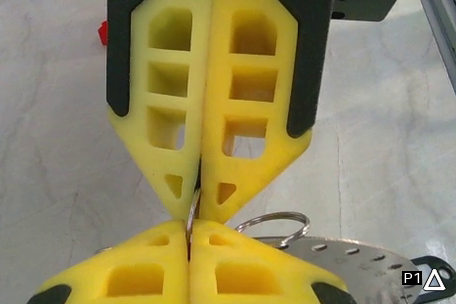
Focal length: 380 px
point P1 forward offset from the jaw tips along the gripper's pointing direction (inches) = 3.1
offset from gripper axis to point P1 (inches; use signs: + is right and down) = [5.4, 4.4]
